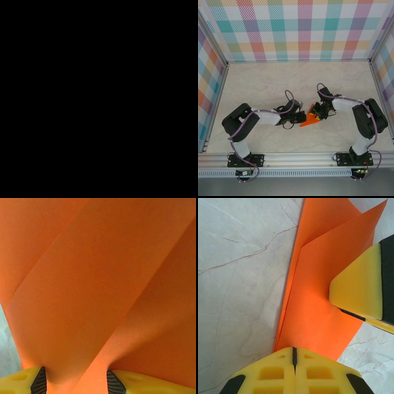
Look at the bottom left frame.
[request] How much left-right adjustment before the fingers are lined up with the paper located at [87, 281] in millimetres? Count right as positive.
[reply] 3
